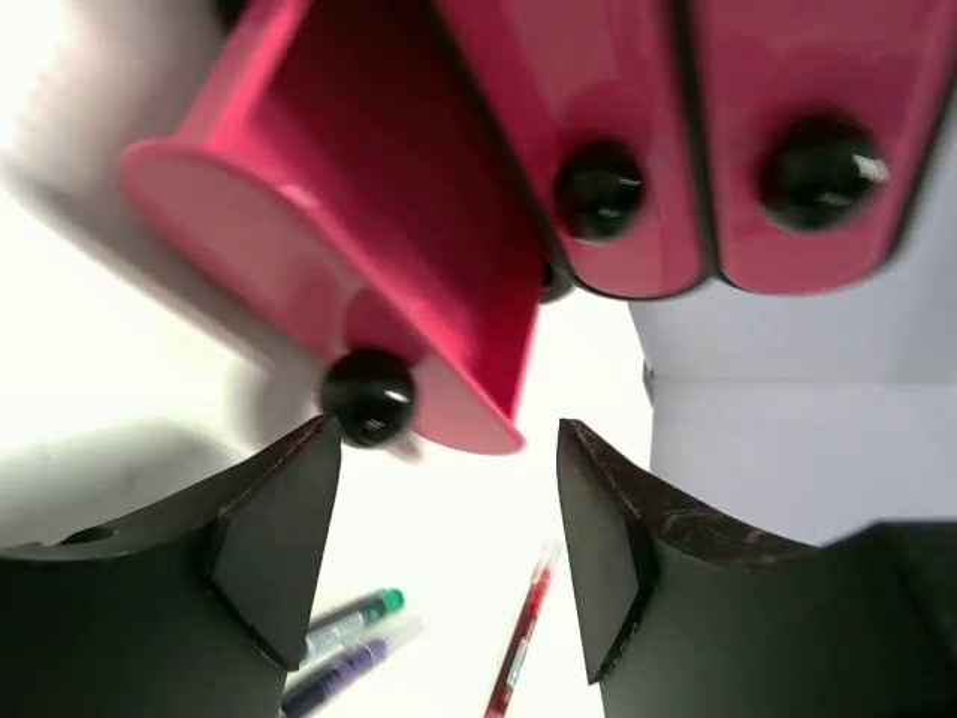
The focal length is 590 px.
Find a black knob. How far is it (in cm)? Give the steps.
Location: (367, 389)
Endpoints: (341, 358), (400, 433)
Apparent span = sqrt((400 - 341)^2 + (433 - 358)^2) = 95 px
Physical span ≈ 2.8 cm
Depth = focal length * physical span / apparent span = 590 * 2.8 / 95 = 17.4 cm
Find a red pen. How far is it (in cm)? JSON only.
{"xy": [510, 672], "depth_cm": 34.8}
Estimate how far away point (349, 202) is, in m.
0.204
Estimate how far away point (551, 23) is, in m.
0.138
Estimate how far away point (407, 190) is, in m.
0.230
